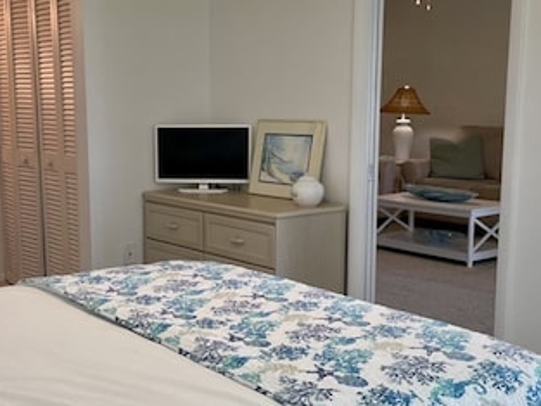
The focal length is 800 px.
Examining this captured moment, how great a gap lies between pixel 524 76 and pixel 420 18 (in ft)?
15.9

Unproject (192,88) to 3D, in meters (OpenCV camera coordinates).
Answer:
(-0.45, -0.66, 4.67)

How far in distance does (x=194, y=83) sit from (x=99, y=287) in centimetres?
250

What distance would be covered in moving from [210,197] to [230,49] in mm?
906

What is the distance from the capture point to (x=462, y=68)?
7570mm

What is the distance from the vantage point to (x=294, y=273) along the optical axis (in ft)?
12.5

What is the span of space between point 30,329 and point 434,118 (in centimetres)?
627

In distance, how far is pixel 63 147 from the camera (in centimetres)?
463

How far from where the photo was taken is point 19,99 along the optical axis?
5001 mm

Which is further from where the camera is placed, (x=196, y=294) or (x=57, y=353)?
(x=196, y=294)

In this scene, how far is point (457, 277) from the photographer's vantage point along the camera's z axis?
18.1 feet

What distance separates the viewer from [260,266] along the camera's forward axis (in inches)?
149

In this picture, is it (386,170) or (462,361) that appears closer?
(462,361)

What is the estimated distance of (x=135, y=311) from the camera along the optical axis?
6.89ft

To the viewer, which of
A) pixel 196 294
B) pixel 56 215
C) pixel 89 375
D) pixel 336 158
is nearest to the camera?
pixel 89 375

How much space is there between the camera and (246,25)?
4.45 meters

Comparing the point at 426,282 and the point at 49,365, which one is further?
the point at 426,282

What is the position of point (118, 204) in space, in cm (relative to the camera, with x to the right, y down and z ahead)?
(-85, 1, 444)

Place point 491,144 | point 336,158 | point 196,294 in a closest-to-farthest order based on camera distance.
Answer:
1. point 196,294
2. point 336,158
3. point 491,144

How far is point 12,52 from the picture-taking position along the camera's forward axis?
500 cm

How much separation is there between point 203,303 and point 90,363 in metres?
0.51

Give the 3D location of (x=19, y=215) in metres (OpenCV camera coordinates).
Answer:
(-1.64, 0.08, 5.11)

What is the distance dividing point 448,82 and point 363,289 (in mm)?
4198
